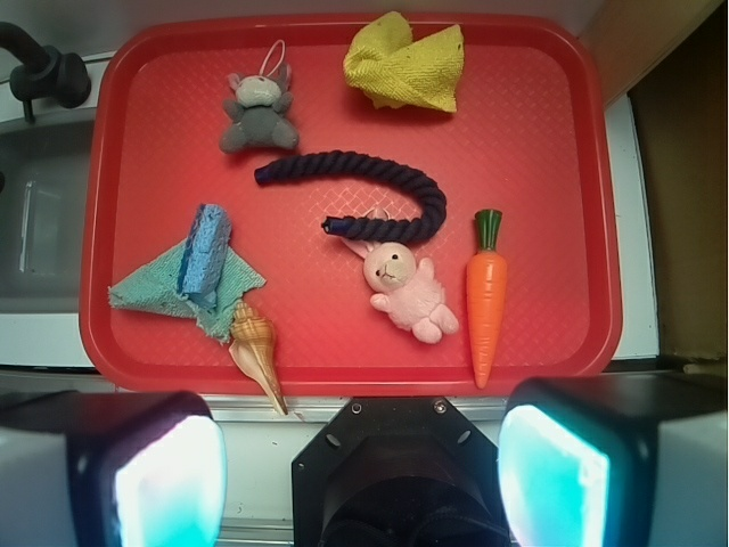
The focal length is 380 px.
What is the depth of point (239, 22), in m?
0.305
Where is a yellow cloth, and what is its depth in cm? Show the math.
Location: (399, 73)
Edge pixels: (345, 57), (462, 64)
Size in pixels = √((462 - 345)² + (64 - 57)²) = 117 px
Real size ≈ 8.9 cm
Distance = focal length × real size / size in pixels = 380 × 8.9 / 117 = 28.9 cm
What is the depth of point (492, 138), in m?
0.300
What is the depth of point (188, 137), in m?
0.306
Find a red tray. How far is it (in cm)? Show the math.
Location: (519, 150)
Edge pixels: (88, 205), (612, 205)
Size in pixels = 612 - 88 = 524 px
Real size ≈ 41.2 cm
Distance = focal length × real size / size in pixels = 380 × 41.2 / 524 = 29.9 cm
